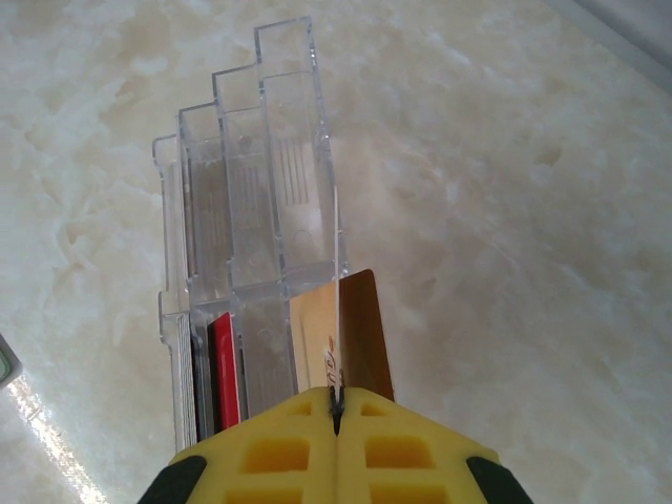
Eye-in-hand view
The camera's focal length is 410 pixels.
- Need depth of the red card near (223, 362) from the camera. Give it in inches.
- 6.6 inches
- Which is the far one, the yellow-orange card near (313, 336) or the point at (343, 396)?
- the yellow-orange card near (313, 336)
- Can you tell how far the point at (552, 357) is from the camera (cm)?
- 22.1 centimeters
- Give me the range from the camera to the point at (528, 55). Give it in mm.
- 263 millimeters
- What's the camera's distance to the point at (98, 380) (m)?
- 0.230 meters
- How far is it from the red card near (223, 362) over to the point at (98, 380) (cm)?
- 11.2 centimeters
